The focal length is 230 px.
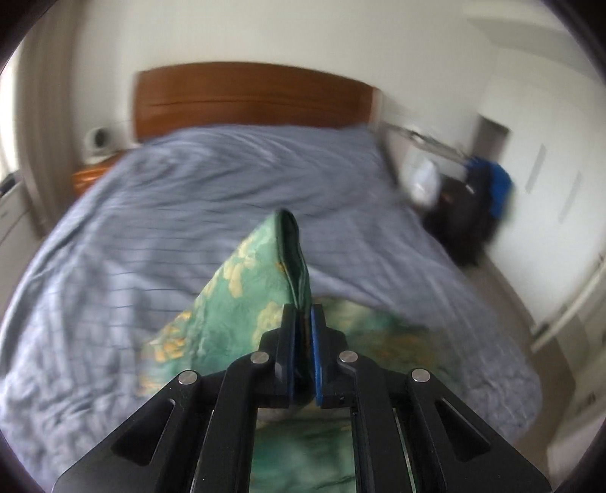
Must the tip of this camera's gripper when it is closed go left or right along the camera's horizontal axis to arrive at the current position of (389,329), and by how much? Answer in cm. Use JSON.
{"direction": "right", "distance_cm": 18.7}

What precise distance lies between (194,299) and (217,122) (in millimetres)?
1360

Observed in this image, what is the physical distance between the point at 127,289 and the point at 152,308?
10.0 cm

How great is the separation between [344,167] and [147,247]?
1.115 metres

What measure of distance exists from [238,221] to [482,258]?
91.30 inches

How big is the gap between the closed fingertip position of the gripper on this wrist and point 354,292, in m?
0.486

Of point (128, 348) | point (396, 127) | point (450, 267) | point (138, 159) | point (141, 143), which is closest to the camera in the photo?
point (128, 348)

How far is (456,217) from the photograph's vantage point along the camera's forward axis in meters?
1.460

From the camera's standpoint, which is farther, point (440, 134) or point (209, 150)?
point (440, 134)

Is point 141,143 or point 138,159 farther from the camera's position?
point 141,143

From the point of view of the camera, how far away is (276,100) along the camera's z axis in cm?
135.6

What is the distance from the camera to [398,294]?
608 mm

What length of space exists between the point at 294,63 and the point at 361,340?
170.6cm

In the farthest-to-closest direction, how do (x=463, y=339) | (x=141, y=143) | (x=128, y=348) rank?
(x=141, y=143)
(x=463, y=339)
(x=128, y=348)

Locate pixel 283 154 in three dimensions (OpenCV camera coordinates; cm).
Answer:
(-10.0, -55.3, 126.3)

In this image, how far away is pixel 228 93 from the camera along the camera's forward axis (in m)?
1.256

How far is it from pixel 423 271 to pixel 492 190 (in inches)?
50.92

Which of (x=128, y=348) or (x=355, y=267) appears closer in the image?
(x=128, y=348)

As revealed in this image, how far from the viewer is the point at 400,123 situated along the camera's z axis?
1.667 metres

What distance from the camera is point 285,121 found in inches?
57.57

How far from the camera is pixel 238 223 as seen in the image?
0.730 m

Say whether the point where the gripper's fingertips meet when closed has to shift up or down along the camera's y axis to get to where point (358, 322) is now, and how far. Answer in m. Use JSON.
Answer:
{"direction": "down", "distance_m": 0.125}

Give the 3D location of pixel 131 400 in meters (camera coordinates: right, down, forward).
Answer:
(-0.308, 0.272, 0.273)

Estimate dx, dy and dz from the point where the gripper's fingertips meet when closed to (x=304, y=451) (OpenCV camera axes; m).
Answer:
(0.005, 0.284, 0.139)

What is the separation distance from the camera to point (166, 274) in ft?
1.701

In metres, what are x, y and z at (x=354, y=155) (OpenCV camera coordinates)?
(0.352, -0.622, 1.420)

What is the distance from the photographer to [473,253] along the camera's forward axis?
1.577 meters
